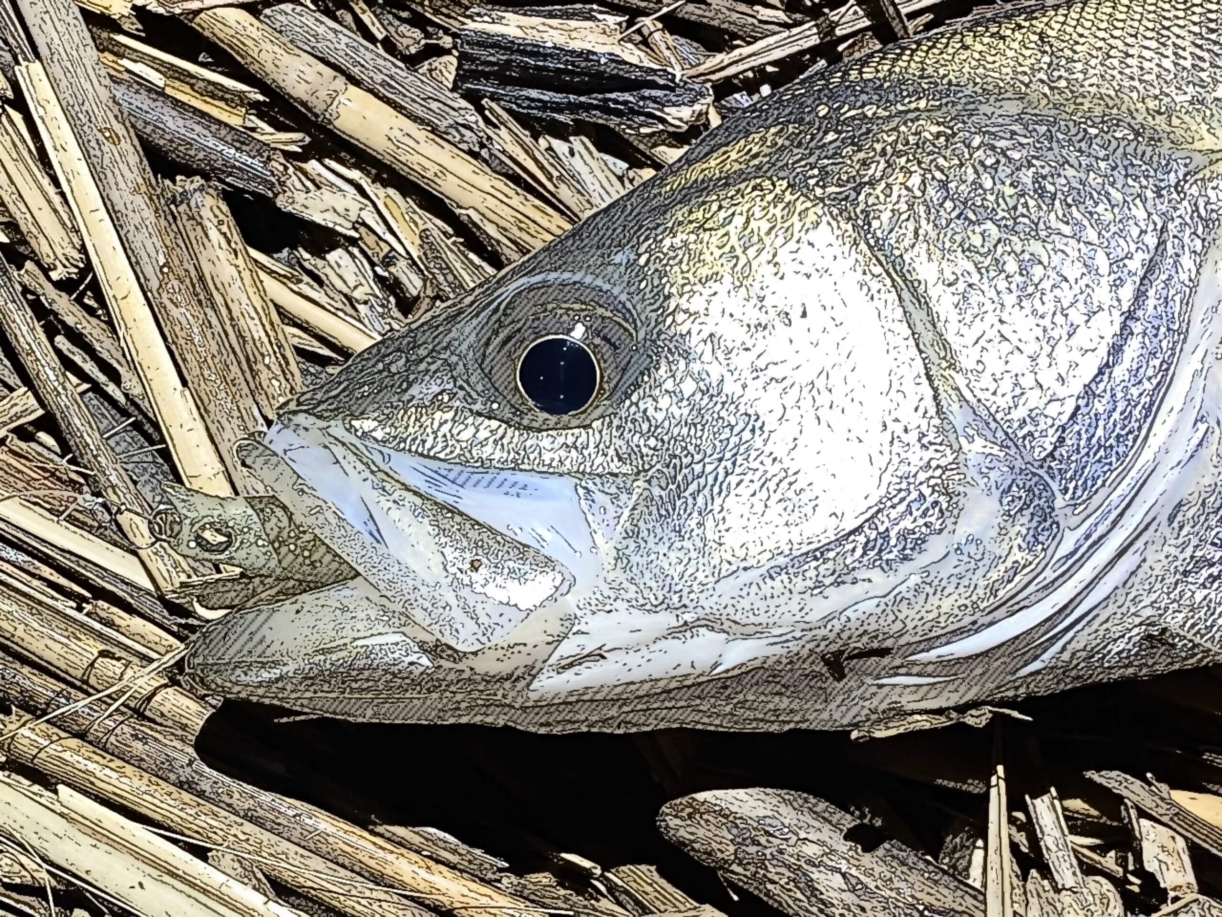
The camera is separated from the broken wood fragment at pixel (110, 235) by 32.7 cm.
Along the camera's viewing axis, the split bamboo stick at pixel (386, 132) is 33.8 cm out.
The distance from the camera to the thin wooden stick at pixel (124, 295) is 32.6 cm.
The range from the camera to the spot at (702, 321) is 24.9 cm.
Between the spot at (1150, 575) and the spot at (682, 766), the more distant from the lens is the spot at (682, 766).
